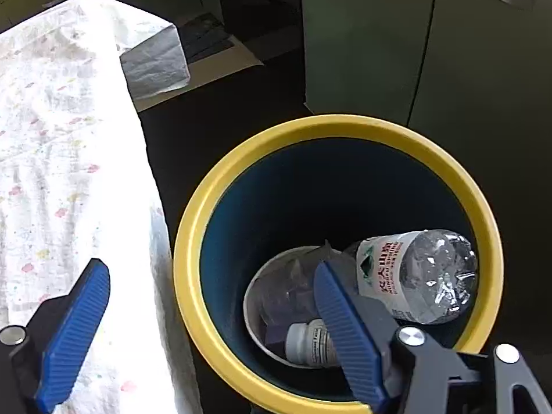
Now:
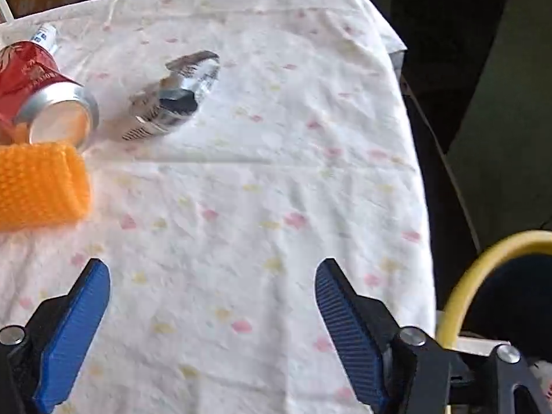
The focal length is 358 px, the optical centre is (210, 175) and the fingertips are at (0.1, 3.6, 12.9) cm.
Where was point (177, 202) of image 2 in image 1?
out of view
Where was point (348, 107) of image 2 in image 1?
[61, 96]
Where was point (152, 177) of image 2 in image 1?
out of view
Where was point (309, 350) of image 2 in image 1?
[20, 274]
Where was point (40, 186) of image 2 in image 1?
out of view
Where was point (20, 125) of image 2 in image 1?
out of view
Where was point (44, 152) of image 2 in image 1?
out of view
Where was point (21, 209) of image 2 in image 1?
out of view
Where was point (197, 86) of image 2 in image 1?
out of view
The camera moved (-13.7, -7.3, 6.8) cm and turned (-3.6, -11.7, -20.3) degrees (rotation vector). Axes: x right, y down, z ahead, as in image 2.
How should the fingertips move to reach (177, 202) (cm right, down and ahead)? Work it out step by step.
In image 1: out of view, so can't triangulate
Depth ~ 21.6 cm
Right of the camera = (x - centre x) * depth / focal length = (177 - 210) * 21.6 / 358 = -2.0 cm
Down from the camera = (y - centre y) * depth / focal length = (202 - 175) * 21.6 / 358 = 1.6 cm
Offset = (right, down, depth) - fingertips = (-2.0, 1.6, 21.6) - (0.1, 3.6, 12.9) = (-2.1, -2.0, 8.7) cm
Between the fingers? no
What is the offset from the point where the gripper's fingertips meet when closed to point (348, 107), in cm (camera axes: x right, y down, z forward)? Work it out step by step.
In image 1: (61, 96)
Lens distortion: too large to triangulate
Depth ~ 24.3 cm
Right of the camera ~ 10.1 cm
Down from the camera ~ -4.9 cm
Offset = (right, down, depth) - fingertips = (10.1, -4.9, 24.3) - (0.1, 3.6, 12.9) = (10.0, -8.5, 11.4) cm
Between the fingers? no
